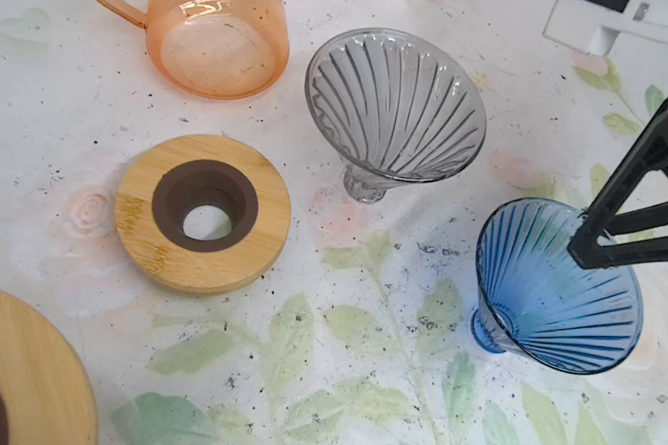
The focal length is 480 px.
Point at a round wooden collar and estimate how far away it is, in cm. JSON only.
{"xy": [193, 171], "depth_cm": 29.3}
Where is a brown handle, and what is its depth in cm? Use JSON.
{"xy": [113, 2], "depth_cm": 32.6}
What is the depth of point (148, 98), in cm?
34.2
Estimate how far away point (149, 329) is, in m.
0.27
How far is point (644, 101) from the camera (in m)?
0.48
